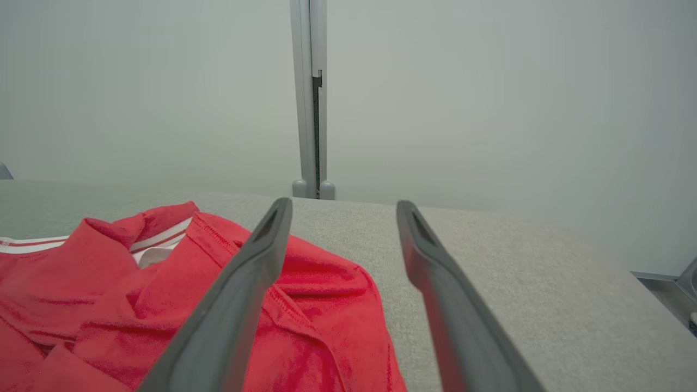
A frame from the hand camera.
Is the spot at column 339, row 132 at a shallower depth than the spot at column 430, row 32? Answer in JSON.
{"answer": false}
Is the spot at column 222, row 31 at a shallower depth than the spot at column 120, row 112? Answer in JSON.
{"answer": true}
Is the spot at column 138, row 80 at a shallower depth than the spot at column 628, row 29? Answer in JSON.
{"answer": false}
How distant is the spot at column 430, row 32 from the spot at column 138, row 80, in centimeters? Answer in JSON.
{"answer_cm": 63.6}
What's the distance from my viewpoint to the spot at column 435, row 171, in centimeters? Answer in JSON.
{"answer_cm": 61.7}
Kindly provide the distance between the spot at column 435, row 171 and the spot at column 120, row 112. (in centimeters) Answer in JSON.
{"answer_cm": 77.0}
